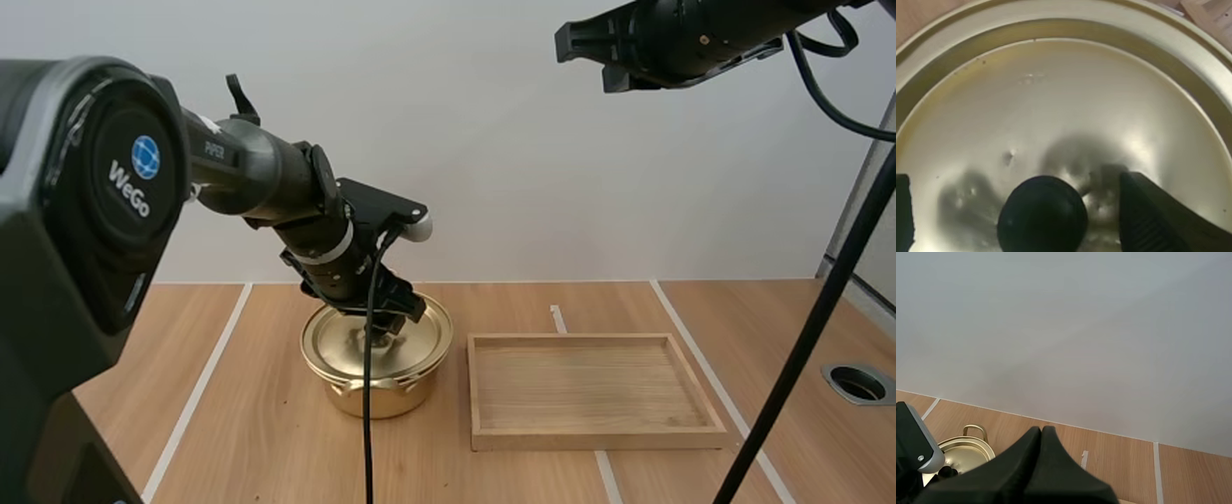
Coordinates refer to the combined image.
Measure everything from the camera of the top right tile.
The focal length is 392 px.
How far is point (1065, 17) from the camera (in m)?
0.150
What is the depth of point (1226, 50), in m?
0.139
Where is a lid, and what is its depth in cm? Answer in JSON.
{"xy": [1060, 114], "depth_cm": 14.5}
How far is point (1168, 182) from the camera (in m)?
0.135
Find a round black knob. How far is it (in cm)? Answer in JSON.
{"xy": [1040, 223], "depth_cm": 10.8}
